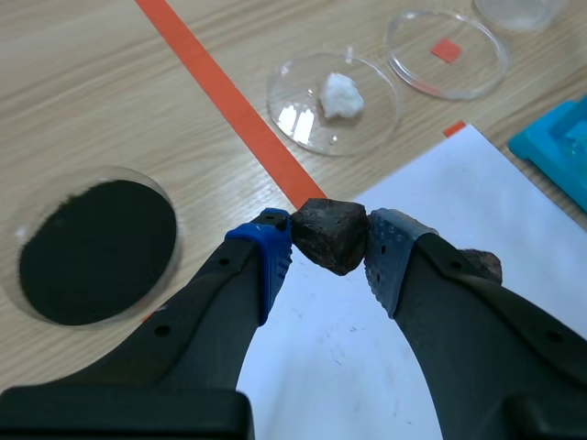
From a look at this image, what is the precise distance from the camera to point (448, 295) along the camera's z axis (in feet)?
0.32

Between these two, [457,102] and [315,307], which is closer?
[315,307]

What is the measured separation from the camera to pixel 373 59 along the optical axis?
0.866 ft

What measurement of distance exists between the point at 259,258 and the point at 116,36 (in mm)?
233

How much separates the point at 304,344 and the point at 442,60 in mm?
229

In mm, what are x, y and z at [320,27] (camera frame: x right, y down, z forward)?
(18, -152, 274)

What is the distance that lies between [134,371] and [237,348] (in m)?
0.04

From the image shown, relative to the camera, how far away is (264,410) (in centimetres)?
16.6

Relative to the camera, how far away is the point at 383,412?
0.17 m

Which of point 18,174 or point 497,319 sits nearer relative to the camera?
point 497,319

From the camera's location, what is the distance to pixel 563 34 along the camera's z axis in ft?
0.95

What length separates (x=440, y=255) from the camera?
0.11 m

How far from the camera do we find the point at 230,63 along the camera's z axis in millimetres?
253

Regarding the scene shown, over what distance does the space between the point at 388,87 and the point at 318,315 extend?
0.17m

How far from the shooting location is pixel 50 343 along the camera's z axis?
0.564ft

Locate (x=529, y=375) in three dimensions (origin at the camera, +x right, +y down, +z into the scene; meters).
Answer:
(0.046, 0.029, 0.070)

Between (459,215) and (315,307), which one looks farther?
(459,215)

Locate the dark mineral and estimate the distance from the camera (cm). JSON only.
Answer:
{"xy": [330, 231], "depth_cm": 13.7}
